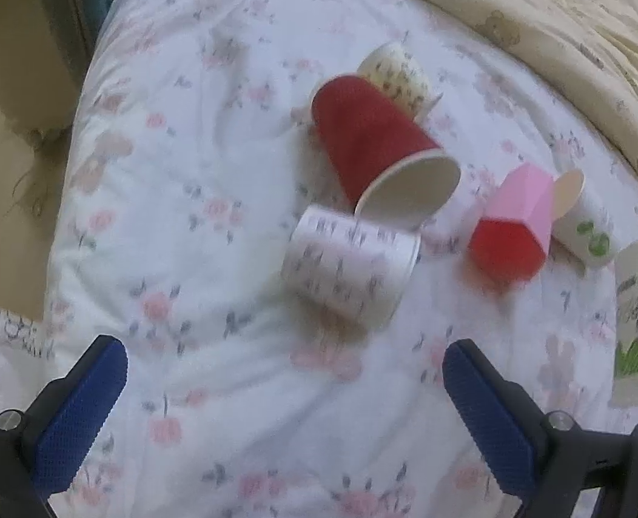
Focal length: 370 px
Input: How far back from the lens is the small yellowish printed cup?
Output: Depth: 30.8 centimeters.
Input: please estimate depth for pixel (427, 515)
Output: I'd say 19.7 centimeters.
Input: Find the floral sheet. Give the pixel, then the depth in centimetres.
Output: (220, 390), 21.9 centimeters
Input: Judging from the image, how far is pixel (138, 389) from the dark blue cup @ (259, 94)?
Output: I don't see the dark blue cup anywhere in the frame.
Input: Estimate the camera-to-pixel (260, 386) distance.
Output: The depth is 22.4 centimeters.
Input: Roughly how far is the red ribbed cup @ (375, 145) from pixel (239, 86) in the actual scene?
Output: About 17.3 centimeters.
